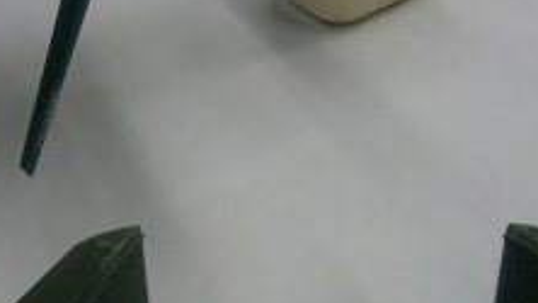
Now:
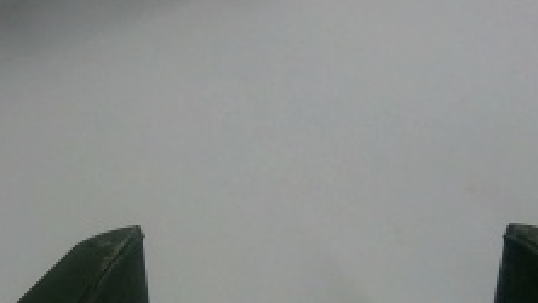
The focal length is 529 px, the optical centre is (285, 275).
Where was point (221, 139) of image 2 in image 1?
[289, 235]
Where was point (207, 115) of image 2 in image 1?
[273, 202]
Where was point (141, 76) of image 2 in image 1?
[202, 144]
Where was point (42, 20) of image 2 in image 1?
[97, 62]
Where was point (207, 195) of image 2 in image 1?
out of view
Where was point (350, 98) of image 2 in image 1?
[435, 203]
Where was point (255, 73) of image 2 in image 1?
[328, 158]
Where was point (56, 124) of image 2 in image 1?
[107, 191]
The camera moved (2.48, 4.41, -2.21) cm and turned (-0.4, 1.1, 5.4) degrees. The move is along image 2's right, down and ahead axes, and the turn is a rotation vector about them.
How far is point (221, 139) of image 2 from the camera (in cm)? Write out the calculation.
Same point in image 1: (289, 235)
Lens distortion: small
Without the rotation = (289, 235) rotated by (0.4, -1.1, -5.4) degrees = (275, 232)
Disparity in y = 232 − 139 = 93 px
Pixels from centre = 232 − 275 = -43 px
Depth = (focal length × move down − pixels from centre × move ahead) ÷ disparity = (529 × 4.41 − (-43) × (-2.21)) ÷ 93 = (2332.89 − 95.03) ÷ 93 = 2237.86 ÷ 93 = 24.1 cm
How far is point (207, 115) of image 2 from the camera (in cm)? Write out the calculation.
Same point in image 1: (273, 202)
Lens distortion: small
Without the rotation = (273, 202) rotated by (0.4, -1.1, -5.4) degrees = (256, 200)
Disparity in y = 200 − 115 = 85 px
Pixels from centre = 200 − 275 = -75 px
Depth = (focal length × move down − pixels from centre × move ahead) ÷ disparity = (529 × 4.41 − (-75) × (-2.21)) ÷ 85 = (2332.89 − 165.75) ÷ 85 = 2167.14 ÷ 85 = 25.5 cm
